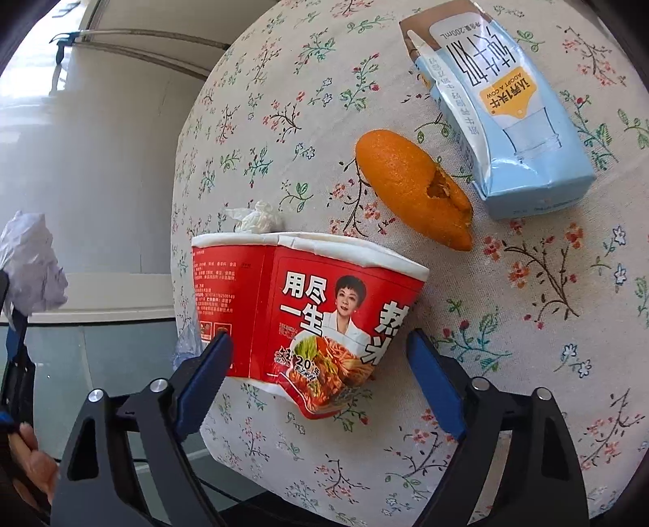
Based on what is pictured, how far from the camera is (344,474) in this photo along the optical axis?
145 mm

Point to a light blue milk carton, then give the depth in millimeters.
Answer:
(507, 110), 63 millimeters

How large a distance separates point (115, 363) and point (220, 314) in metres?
0.355

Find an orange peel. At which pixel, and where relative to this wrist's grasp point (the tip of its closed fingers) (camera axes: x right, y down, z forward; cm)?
[410,187], offset (3.5, -6.9, -3.8)

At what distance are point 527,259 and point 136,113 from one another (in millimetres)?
846

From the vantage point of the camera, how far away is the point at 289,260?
138 mm

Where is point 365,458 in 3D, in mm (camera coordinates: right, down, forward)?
(32, 132, 135)

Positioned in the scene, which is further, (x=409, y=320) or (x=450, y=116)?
(x=409, y=320)

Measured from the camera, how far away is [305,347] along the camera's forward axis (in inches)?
5.07

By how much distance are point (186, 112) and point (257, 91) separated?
1.975 feet

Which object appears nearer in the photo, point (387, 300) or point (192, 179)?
point (387, 300)

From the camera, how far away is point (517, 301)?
0.087 metres

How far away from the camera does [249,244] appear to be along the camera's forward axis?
14.4 centimetres

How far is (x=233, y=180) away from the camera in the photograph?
0.238 metres

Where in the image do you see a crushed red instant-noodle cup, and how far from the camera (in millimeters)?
[321, 308], 121 millimeters

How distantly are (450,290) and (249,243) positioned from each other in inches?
4.46

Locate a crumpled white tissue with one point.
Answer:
(260, 219)

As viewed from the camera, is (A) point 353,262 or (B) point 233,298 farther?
(B) point 233,298

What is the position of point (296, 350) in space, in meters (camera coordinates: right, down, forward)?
(-0.013, 0.045, 0.132)

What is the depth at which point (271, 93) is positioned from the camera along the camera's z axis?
0.200 m

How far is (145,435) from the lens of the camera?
45 millimetres
